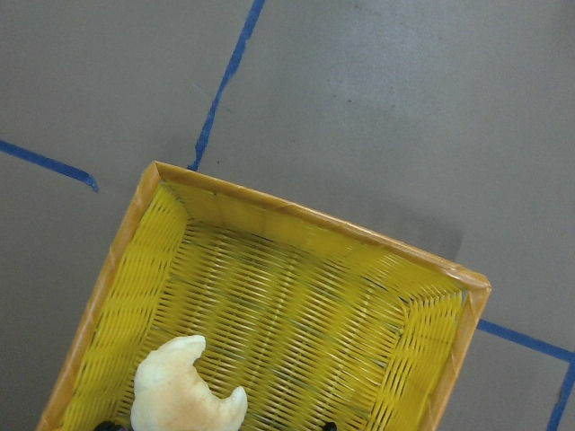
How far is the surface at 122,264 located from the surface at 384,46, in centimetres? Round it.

approx. 31 cm

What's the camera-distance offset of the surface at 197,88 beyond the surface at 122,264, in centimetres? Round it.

approx. 7 cm

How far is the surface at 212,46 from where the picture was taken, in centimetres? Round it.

approx. 40 cm

